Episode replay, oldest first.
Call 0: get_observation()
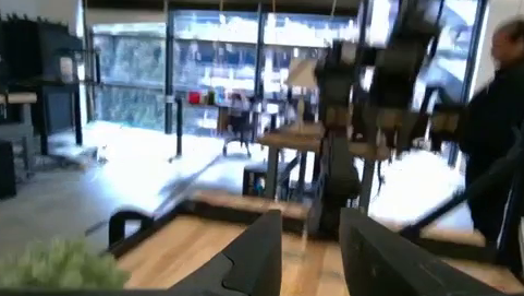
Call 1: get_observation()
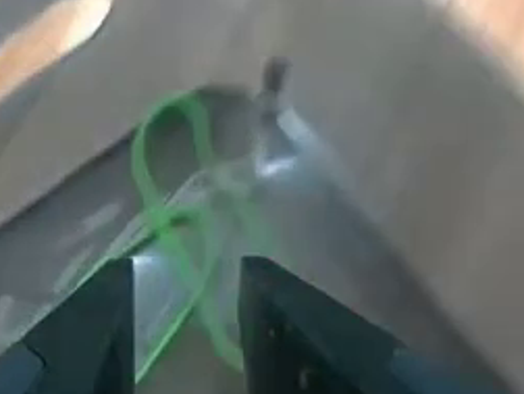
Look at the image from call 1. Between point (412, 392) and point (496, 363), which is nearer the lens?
Point (412, 392)
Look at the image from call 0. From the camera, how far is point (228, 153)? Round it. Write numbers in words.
Sixteen feet
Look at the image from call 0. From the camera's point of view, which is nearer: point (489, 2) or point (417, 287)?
Point (417, 287)
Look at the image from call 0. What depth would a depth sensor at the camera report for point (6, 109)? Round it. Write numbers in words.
Twelve feet
